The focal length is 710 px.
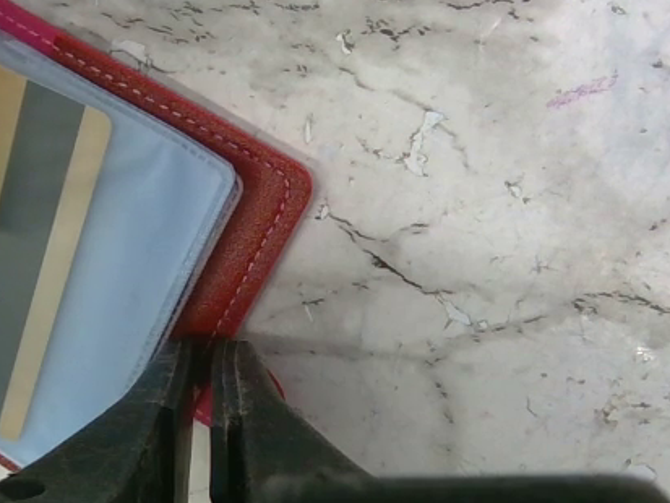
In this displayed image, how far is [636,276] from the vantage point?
134 millimetres

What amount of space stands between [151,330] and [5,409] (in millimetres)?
44

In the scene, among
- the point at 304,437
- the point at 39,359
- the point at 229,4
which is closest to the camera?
the point at 304,437

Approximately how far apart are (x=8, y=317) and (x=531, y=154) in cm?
11.2

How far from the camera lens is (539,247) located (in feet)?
0.44

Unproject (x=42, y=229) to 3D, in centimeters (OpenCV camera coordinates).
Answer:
(-6.1, -0.5, 14.0)

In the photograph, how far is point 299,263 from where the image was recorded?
14.3cm

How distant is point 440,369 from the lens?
0.15 m

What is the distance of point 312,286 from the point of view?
0.14 metres

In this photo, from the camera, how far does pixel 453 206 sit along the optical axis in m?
0.14

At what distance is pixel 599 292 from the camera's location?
0.447 ft

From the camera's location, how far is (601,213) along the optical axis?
0.432 feet

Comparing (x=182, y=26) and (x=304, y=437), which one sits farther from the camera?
(x=182, y=26)

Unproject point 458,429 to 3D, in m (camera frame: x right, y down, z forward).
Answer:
(0.025, 0.037, 0.149)

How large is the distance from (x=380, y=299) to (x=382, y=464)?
3.9cm

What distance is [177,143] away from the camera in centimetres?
13.4

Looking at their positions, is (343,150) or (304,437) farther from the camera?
(343,150)

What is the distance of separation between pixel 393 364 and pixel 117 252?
61mm

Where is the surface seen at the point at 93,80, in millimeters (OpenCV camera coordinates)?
(-48, -34, 135)

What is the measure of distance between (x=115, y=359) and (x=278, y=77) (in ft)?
0.23

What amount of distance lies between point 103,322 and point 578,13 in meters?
0.11

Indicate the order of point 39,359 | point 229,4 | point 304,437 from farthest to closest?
point 39,359, point 229,4, point 304,437

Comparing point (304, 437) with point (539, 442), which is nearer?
point (304, 437)
